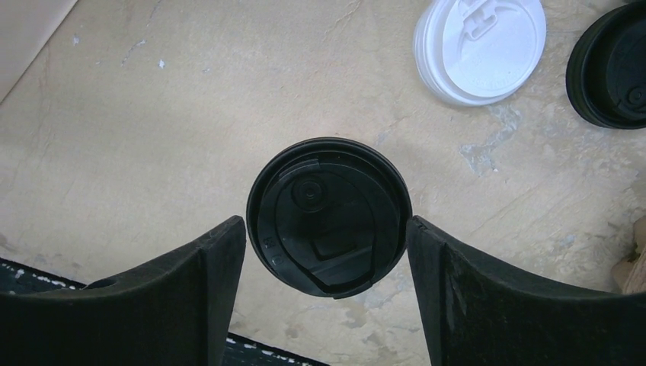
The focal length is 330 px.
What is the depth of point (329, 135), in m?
0.27
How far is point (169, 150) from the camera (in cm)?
28.5
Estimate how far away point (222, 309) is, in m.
0.12
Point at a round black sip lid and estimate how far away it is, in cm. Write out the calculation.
Pixel: (327, 216)
Opposite edges: (315, 295), (341, 138)
Apparent span = √((341 - 315)² + (295 - 138)²) = 159 px
Physical span ≈ 8.2 cm
Depth = focal length × physical span / apparent span = 330 × 8.2 / 159 = 17.0 cm
